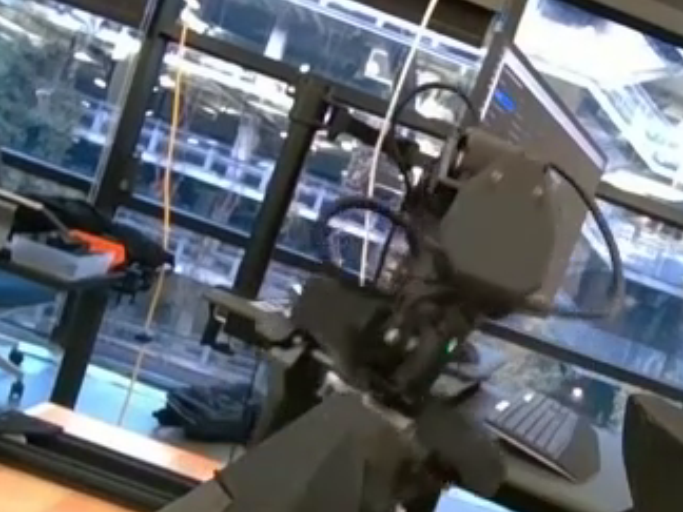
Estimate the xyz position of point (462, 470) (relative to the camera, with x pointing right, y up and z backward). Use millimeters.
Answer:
(68, -120, -367)

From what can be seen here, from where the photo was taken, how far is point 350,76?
138.56 inches

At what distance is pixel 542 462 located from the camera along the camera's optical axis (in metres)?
1.01

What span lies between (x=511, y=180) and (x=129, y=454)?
0.58m

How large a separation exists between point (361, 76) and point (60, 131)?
1531mm

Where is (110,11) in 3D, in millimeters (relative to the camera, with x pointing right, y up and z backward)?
(-1099, 1178, -3568)

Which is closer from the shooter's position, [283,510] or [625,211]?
[283,510]

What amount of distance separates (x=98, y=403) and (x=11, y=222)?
1289mm

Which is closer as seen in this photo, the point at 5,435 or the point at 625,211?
the point at 5,435

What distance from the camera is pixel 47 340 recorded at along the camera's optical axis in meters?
3.47

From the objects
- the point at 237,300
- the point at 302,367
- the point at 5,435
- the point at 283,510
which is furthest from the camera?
the point at 237,300

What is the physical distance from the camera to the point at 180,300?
11.402 feet

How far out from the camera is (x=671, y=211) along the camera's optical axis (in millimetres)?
3342

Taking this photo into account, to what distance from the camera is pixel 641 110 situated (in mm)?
3372

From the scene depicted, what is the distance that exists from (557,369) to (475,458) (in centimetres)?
323.4

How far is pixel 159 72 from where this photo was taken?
3.61 m

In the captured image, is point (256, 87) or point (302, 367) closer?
point (302, 367)

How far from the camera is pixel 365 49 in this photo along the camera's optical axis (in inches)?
138.18

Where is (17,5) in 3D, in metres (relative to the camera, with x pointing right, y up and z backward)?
(-1.576, 1.229, -3.689)

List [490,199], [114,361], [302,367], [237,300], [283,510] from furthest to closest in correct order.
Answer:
1. [114,361]
2. [237,300]
3. [302,367]
4. [490,199]
5. [283,510]

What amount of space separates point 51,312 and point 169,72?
1319mm

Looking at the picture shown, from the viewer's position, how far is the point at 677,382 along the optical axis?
3324mm

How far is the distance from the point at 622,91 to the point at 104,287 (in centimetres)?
264.1
